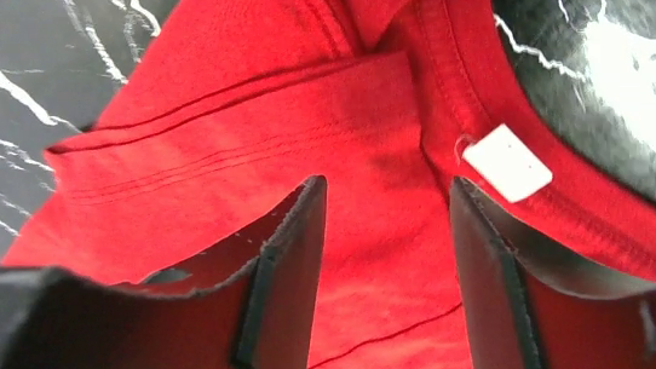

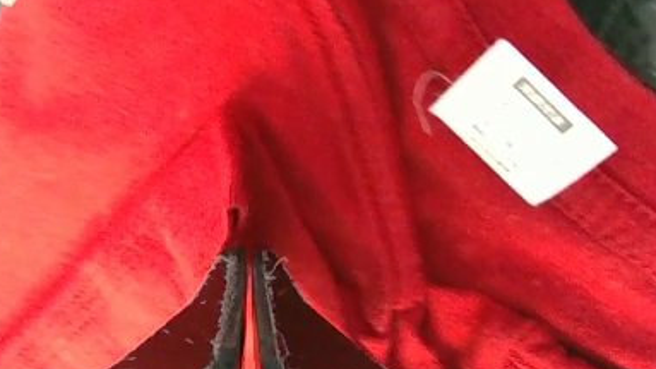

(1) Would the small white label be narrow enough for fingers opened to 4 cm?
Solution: Yes.
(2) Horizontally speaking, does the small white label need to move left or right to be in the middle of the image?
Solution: Left.
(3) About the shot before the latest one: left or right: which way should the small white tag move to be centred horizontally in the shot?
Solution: Left.
